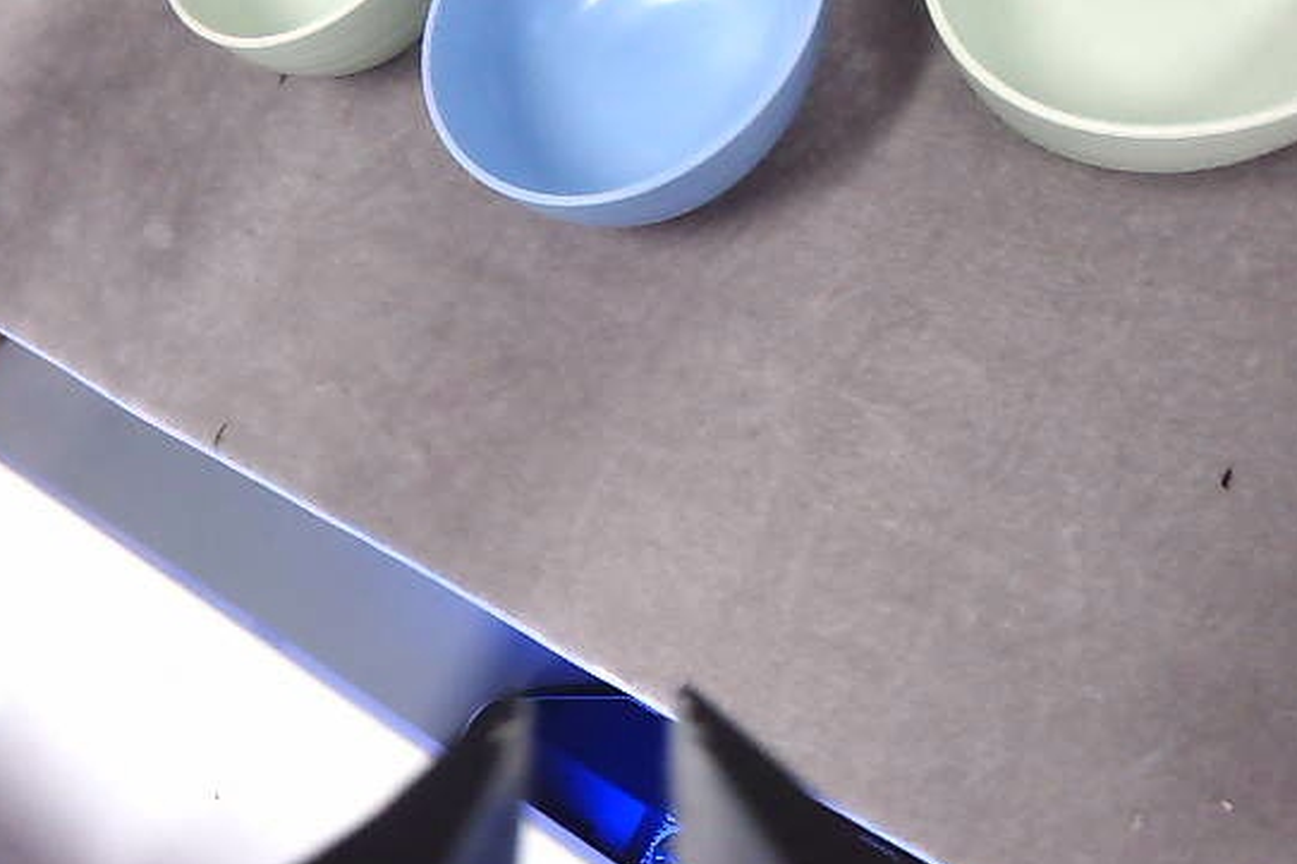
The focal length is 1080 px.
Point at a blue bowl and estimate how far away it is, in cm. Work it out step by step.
Location: (613, 80)
Edge pixels: (424, 81), (807, 81)
Span in pixels = 807 - 424 = 383 px
Physical span ≈ 12.6 cm
Depth = focal length * physical span / span in pixels = 1080 * 12.6 / 383 = 35.5 cm
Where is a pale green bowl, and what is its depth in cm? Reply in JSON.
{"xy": [1154, 56], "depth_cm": 32.3}
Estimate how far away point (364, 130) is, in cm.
44.0
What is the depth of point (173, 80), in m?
0.489
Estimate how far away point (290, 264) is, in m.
0.438
